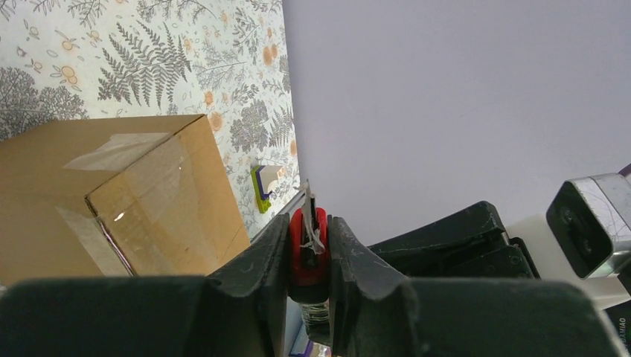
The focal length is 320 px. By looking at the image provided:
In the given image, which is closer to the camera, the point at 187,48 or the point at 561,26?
the point at 187,48

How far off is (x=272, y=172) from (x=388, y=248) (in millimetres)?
436

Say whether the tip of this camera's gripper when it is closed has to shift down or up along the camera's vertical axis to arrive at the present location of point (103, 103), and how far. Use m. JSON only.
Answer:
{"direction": "up", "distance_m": 0.102}

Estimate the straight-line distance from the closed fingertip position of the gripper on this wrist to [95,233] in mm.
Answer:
120

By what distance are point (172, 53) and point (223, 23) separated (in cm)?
14.5

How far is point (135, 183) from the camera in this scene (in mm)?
186

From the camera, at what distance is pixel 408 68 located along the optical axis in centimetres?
73.1

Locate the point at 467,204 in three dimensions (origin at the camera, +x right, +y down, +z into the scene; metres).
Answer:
(0.376, 0.056, 0.795)

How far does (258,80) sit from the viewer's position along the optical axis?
645 mm

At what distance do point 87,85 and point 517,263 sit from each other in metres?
0.40

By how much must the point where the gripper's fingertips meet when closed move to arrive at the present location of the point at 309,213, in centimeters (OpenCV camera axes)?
(-0.1, -0.7, -3.4)

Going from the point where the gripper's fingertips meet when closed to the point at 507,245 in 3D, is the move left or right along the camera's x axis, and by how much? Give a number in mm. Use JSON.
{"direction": "right", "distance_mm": 117}

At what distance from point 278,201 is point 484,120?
0.51 m

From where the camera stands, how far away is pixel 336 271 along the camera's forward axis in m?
0.08

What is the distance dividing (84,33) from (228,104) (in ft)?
0.82

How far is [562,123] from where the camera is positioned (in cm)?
67.5

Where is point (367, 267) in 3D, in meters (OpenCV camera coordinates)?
(0.013, 0.022, 0.083)

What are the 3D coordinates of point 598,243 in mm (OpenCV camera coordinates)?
(136, 30, 153)

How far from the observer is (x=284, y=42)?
760 mm

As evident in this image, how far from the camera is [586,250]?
0.16 meters

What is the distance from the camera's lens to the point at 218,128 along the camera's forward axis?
1.718 feet

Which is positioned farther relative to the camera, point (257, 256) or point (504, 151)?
point (504, 151)

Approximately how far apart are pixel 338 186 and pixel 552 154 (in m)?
0.50

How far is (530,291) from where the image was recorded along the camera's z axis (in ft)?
0.11

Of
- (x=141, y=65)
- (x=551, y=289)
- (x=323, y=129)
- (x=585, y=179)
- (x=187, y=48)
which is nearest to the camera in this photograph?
(x=551, y=289)

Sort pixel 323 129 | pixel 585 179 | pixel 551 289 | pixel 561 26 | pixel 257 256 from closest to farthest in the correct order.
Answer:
1. pixel 551 289
2. pixel 257 256
3. pixel 585 179
4. pixel 561 26
5. pixel 323 129
